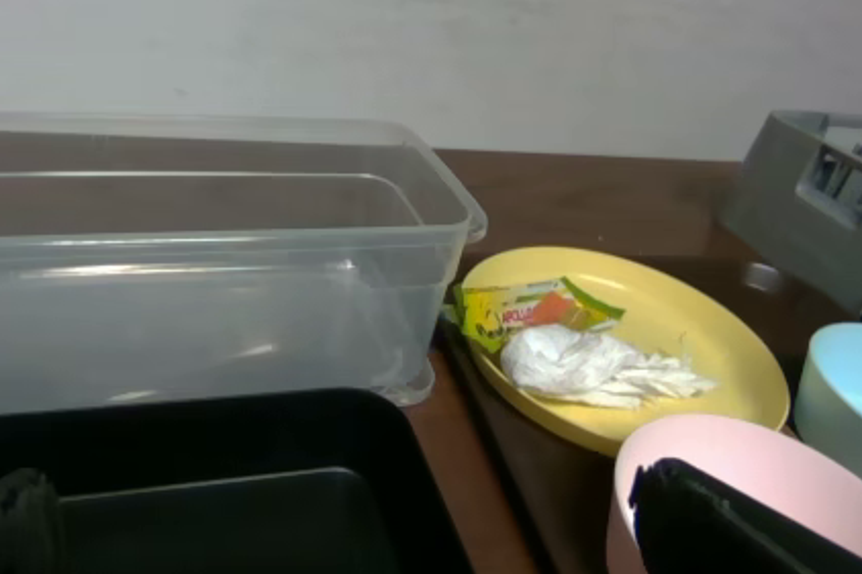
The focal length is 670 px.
To reach the white scrap, does the black tray seen at (252, 509) need to go left or right, judging by the image?
right
Is the white scrap too wide for the robot's fingers, which open to 6 cm?
No.
Vertically in the frame, which direction is the black tray seen at (252, 509) from the white scrap: down or up?
down
